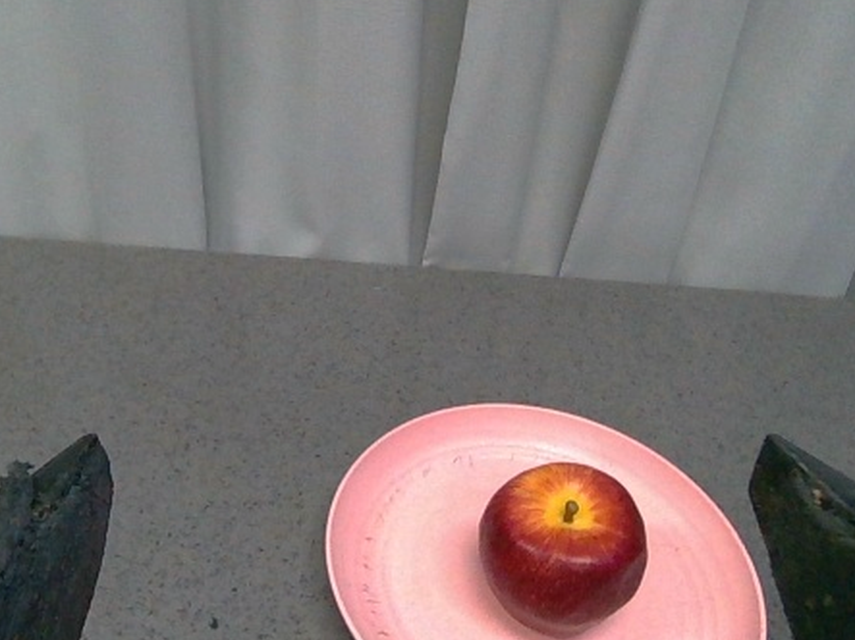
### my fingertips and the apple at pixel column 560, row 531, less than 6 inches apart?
no

